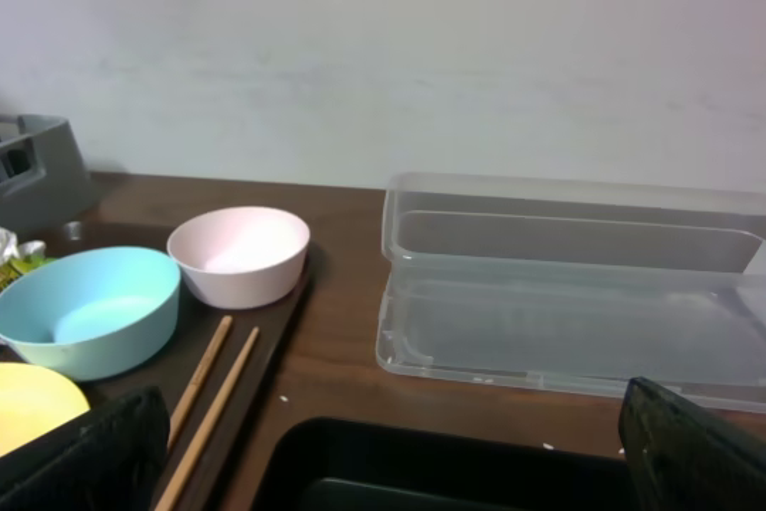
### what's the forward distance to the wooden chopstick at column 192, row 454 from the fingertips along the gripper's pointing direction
About 11.8 cm

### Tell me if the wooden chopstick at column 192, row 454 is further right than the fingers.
No

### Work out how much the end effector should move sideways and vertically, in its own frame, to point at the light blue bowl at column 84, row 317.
Left by 24.2 cm / down by 12.7 cm

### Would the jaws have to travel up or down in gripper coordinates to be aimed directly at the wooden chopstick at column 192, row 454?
Down

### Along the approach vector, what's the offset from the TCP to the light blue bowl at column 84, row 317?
About 23.8 cm

